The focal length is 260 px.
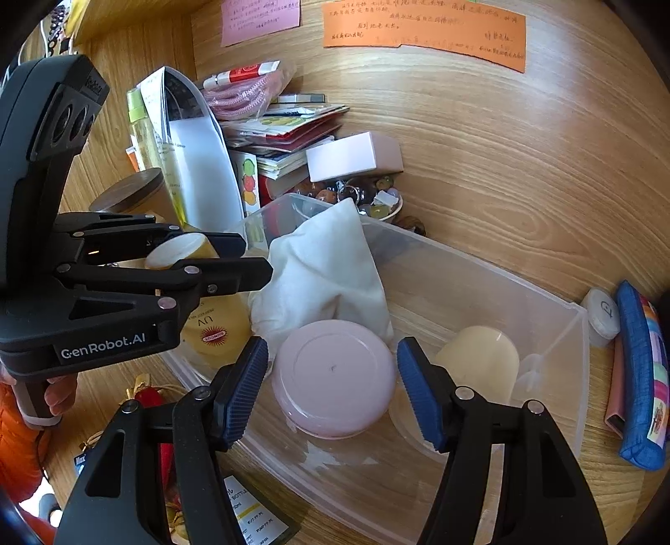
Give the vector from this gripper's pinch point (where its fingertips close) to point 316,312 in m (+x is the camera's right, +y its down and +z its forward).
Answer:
(-0.010, -0.017, 0.022)

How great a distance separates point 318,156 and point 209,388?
214 millimetres

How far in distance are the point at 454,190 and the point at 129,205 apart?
1.030 ft

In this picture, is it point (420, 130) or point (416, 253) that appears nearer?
point (416, 253)

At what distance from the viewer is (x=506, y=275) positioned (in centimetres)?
13.8

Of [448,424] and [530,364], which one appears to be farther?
[530,364]

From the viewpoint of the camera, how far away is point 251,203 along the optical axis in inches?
9.61

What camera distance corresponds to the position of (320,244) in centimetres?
17.2

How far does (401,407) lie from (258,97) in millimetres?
278

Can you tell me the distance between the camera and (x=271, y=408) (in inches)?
6.28

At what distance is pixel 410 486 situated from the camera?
0.116 metres

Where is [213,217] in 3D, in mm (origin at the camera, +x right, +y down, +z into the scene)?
(-143, -75, 287)

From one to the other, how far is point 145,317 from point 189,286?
0.093ft

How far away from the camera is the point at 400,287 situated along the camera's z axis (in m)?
0.199

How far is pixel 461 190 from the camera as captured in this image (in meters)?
0.234

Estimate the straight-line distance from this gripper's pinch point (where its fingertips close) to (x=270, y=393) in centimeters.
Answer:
7.3

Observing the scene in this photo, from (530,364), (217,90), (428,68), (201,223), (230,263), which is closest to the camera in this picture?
(230,263)

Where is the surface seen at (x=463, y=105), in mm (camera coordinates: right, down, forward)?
(124, -162, 178)

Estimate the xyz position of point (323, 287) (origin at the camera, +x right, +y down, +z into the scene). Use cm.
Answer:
(-0.4, 0.5, 15.6)

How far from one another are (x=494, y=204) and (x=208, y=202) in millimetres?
322

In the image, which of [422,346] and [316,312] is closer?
[316,312]

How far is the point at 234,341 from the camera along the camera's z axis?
154 millimetres

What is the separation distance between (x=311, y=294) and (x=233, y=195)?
0.510ft

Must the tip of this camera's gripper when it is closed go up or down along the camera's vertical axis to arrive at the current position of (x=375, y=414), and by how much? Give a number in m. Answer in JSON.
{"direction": "down", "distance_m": 0.024}

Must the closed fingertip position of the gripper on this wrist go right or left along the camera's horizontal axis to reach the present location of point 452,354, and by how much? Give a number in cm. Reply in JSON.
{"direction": "right", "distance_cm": 6.0}

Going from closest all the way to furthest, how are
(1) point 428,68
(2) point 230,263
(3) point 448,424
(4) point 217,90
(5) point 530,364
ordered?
1. (3) point 448,424
2. (2) point 230,263
3. (5) point 530,364
4. (1) point 428,68
5. (4) point 217,90

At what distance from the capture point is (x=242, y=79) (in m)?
0.206
